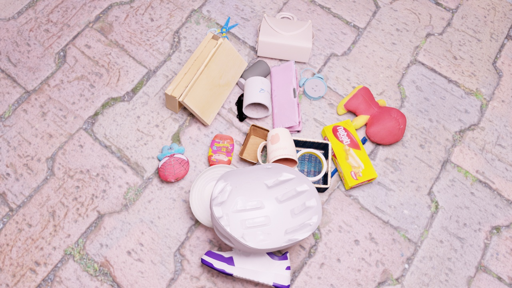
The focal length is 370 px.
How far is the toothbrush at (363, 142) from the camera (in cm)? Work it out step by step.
Edges: (366, 138), (331, 174)
True size parallel to the image plane ≈ 15.6 cm
Size in pixels = √((366 − 331)² + (174 − 138)²) = 50 px
Distance from the camera = focal length × true size / size in pixels = 370 × 15.6 / 50 = 115.4 cm
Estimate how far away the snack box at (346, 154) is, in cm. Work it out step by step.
Edges: (335, 123), (363, 184)
True size parallel to the image plane ≈ 20.2 cm
Size in pixels = √((363 − 335)² + (184 − 123)²) = 67 px
Distance from the camera = focal length × true size / size in pixels = 370 × 20.2 / 67 = 111.6 cm
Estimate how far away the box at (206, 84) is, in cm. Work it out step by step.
Edges: (224, 38), (176, 113)
True size parallel to the image plane ≈ 27.4 cm
Size in pixels = √((224 − 176)² + (113 − 38)²) = 89 px
Distance from the camera = focal length × true size / size in pixels = 370 × 27.4 / 89 = 113.9 cm
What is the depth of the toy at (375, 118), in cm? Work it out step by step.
Edges: (344, 97), (401, 138)
True size parallel to the image plane ≈ 21.9 cm
Size in pixels = √((401 − 344)² + (138 − 97)²) = 70 px
Distance from the camera = focal length × true size / size in pixels = 370 × 21.9 / 70 = 115.8 cm
